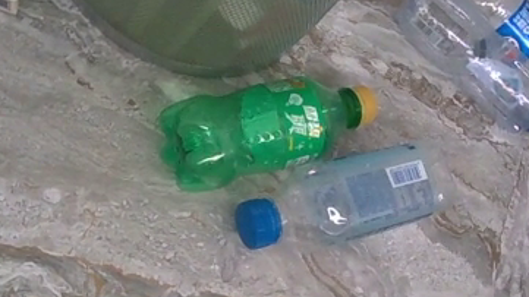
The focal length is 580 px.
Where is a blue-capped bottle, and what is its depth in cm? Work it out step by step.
Pixel: (342, 199)
Opposite edges: (331, 161), (352, 238)
Size in pixels = √((352 − 331)² + (238 − 161)²) = 80 px
Actual size ≈ 5.4 cm
Distance from the camera = focal length × actual size / size in pixels = 580 × 5.4 / 80 = 39.1 cm
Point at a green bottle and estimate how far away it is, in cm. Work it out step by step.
Pixel: (270, 126)
Opposite edges: (256, 85), (281, 169)
Size in pixels = √((281 − 256)² + (169 − 85)²) = 88 px
Actual size ≈ 5.8 cm
Distance from the camera = focal length × actual size / size in pixels = 580 × 5.8 / 88 = 38.2 cm
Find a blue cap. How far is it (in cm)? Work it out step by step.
Pixel: (257, 217)
Opposite edges: (254, 199), (262, 248)
Size in pixels = √((262 − 254)² + (248 − 199)²) = 50 px
Actual size ≈ 3.2 cm
Distance from the camera = focal length × actual size / size in pixels = 580 × 3.2 / 50 = 37.1 cm
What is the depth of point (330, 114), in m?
0.396
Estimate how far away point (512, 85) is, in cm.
50.0
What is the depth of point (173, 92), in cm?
41.6
